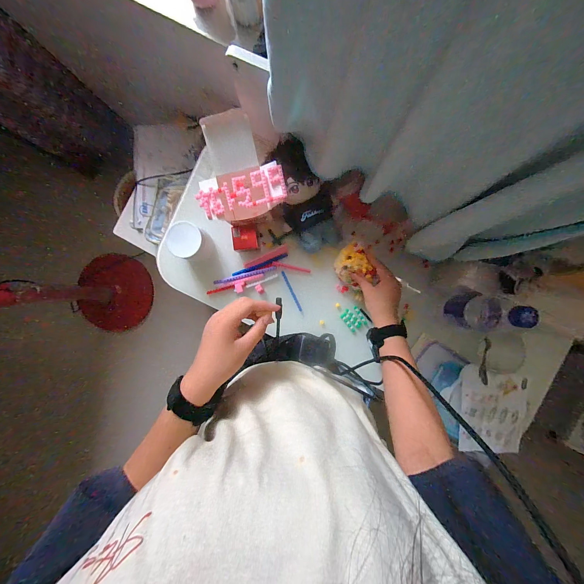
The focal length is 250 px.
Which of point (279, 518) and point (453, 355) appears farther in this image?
point (453, 355)

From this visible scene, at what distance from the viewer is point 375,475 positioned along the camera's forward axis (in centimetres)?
22.7

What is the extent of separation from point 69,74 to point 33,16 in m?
0.095

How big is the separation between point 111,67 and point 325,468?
0.987 m

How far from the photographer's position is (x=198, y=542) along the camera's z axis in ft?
0.533

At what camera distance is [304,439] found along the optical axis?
0.824 ft

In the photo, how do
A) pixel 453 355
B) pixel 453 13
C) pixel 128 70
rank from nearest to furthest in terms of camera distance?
pixel 453 13
pixel 453 355
pixel 128 70

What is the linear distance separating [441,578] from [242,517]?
137 mm

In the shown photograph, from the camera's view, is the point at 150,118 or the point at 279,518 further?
the point at 150,118

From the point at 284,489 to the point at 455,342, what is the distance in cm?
47.8

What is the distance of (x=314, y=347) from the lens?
0.436m

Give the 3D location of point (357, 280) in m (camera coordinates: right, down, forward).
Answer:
(0.135, -0.023, 0.518)

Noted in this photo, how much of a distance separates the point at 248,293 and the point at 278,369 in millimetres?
230

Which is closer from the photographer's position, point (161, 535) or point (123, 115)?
point (161, 535)

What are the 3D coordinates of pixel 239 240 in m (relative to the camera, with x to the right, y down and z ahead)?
(-0.116, -0.114, 0.557)

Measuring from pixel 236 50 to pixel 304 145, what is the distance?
162 millimetres

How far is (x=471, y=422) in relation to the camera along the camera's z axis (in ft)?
1.642

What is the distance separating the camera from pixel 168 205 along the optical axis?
75.1 cm

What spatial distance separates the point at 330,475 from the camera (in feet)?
0.686

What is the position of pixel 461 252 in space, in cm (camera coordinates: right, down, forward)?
(30.1, -7.0, 44.4)

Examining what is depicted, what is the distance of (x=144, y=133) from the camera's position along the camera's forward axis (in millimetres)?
757

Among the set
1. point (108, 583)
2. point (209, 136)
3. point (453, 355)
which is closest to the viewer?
point (108, 583)

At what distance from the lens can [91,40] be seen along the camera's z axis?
59.8 centimetres
